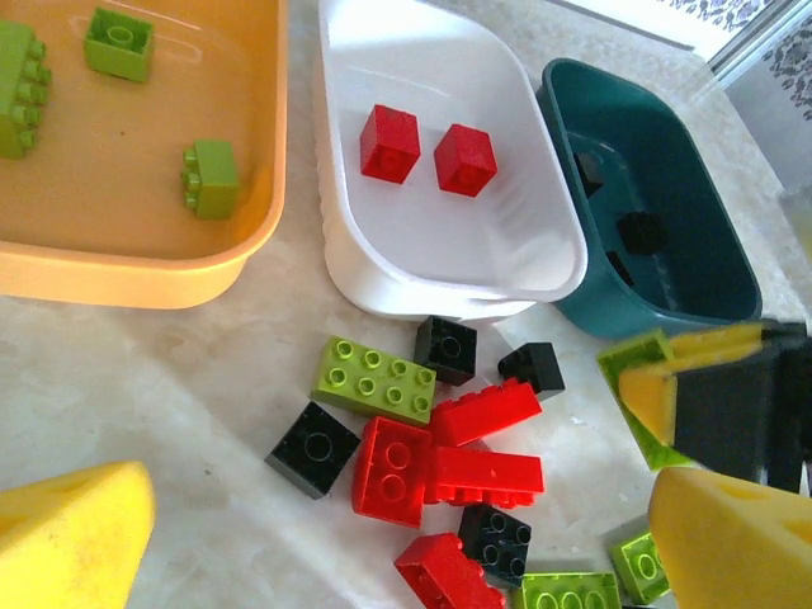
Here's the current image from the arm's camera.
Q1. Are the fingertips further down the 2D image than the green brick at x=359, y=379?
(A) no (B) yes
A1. B

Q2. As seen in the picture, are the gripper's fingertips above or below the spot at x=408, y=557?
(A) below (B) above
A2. B

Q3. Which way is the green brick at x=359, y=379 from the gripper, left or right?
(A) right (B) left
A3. B

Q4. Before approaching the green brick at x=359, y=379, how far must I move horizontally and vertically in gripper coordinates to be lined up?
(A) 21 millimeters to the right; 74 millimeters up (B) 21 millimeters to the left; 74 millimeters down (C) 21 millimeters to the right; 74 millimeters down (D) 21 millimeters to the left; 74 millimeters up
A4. B

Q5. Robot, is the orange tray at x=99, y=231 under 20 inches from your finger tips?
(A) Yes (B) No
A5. A

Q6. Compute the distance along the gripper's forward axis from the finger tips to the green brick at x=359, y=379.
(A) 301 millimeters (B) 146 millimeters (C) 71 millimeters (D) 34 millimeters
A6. B

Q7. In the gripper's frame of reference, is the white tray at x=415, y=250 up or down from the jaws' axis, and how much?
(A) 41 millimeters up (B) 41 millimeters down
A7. B

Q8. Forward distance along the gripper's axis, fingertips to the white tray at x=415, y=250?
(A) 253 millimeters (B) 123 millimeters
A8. A

